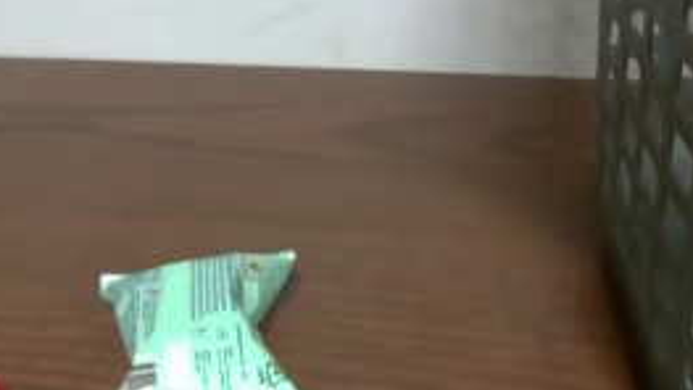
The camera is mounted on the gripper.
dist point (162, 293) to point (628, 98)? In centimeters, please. 20.3 centimeters
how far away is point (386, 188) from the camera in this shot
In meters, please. 0.494 meters
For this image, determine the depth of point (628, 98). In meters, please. 0.344 meters
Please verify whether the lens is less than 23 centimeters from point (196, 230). No
